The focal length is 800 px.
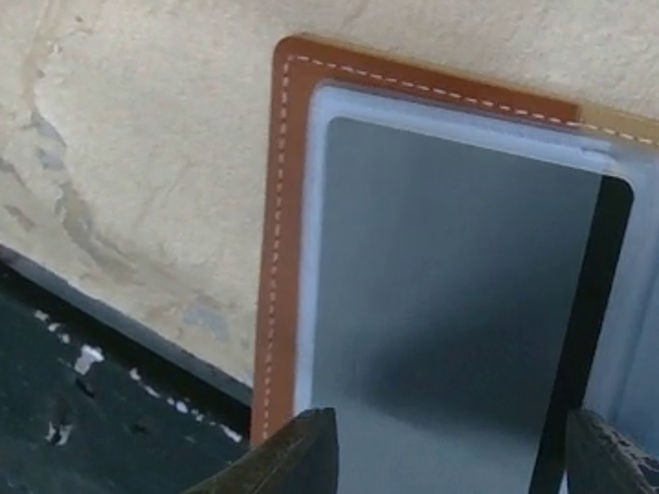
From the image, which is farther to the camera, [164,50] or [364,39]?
[164,50]

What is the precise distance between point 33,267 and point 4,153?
2.9 cm

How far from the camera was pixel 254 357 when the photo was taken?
7.39 inches

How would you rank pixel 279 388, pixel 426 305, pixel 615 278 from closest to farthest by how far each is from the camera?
1. pixel 615 278
2. pixel 426 305
3. pixel 279 388

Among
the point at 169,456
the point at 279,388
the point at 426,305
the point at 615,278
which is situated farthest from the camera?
the point at 169,456

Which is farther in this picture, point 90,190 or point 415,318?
point 90,190

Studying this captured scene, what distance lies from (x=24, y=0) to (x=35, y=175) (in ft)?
0.131

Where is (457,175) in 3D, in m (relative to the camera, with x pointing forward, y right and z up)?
(0.140, 0.023, 0.013)

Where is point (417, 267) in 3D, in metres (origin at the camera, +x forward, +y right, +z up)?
(0.150, 0.017, -0.004)

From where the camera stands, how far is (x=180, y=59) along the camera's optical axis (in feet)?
0.550

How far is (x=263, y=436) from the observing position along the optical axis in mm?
186

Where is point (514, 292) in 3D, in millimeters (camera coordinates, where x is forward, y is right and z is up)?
(141, 34, -8)

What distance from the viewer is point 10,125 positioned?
0.655 feet

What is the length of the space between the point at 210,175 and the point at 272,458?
0.078 m

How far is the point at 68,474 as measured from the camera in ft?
0.767

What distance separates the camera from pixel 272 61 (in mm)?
157

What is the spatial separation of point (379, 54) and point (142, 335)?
0.098 meters

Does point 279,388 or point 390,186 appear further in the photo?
point 279,388

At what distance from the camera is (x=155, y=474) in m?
0.216

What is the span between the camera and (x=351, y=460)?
0.173 metres

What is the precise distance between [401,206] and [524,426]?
48mm

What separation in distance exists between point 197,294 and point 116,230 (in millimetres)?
24

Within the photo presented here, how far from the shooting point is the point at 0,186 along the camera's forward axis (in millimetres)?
209
